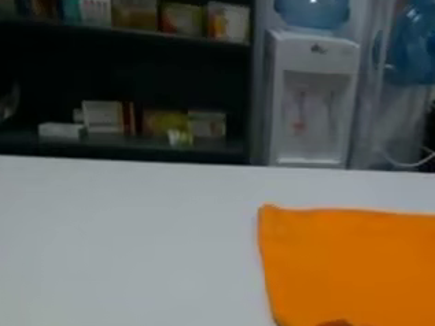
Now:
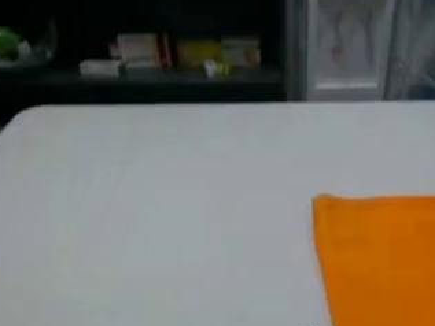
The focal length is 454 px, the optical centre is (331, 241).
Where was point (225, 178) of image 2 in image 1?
[155, 234]
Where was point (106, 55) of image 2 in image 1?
[69, 119]
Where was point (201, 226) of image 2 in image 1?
[116, 283]
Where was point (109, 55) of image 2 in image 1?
[72, 119]
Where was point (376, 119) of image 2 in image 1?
[326, 185]
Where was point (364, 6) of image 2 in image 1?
[327, 87]
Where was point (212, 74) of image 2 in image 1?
[174, 142]
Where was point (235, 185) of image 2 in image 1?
[164, 242]
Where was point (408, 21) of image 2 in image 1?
[370, 105]
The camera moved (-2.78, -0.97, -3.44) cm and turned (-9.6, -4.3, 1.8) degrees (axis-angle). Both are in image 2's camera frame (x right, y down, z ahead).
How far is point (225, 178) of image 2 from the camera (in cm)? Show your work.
Match in image 1: (155, 234)
Lens distortion: small
Without the rotation = (155, 234) rotated by (9.6, 4.3, -1.8) degrees = (190, 163)
Parallax in x = 190 − 225 = -35 px
Pixels from centre = 190 − 331 = -141 px
Depth = (focal length × move right − pixels from centre × move ahead) / parallax = (454 × (-2.78) − (-141) × (-3.44)) / (-35) = (-1262.12 − 485.04) / (-35) = -1747.16 / (-35) = 49.9 cm
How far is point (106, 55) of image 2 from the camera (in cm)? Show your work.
Match in image 1: (69, 119)
Lens distortion: small
Without the rotation = (69, 119) rotated by (9.6, 4.3, -1.8) degrees = (94, 48)
Parallax in x = 94 − 106 = -12 px
Pixels from centre = 94 − 331 = -237 px
Depth = (focal length × move right − pixels from centre × move ahead) / parallax = (454 × (-2.78) − (-237) × (-3.44)) / (-12) = (-1262.12 − 815.28) / (-12) = -2077.4 / (-12) = 173.1 cm
